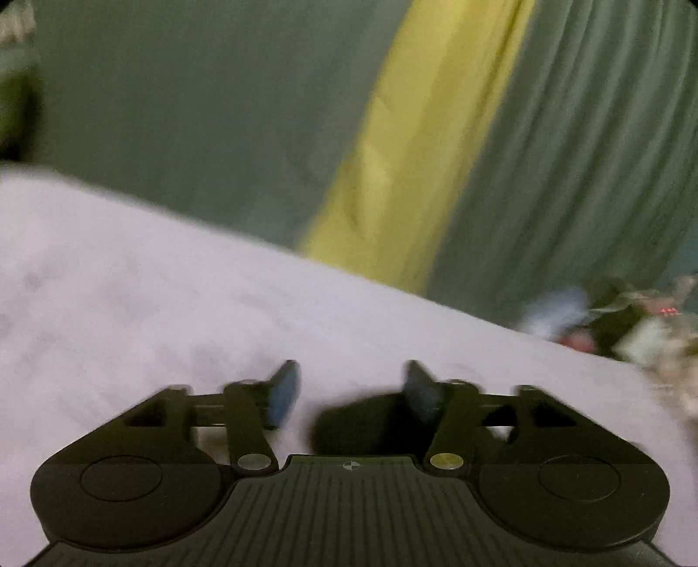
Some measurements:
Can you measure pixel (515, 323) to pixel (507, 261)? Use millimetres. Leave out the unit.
338
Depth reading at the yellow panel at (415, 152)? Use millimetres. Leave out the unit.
807
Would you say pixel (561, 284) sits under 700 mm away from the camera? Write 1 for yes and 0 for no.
0
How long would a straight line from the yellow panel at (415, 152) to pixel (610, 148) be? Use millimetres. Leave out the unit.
825
